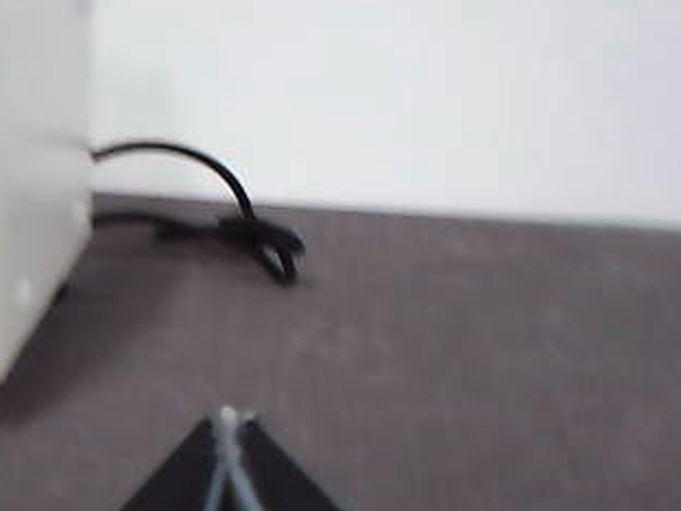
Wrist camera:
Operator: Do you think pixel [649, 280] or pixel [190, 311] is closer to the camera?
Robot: pixel [190, 311]
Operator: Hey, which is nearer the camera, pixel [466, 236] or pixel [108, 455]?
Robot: pixel [108, 455]
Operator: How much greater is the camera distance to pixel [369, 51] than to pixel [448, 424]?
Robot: 10.9 inches
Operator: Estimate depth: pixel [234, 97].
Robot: 31.0 inches
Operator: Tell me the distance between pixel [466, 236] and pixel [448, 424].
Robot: 12.1 inches
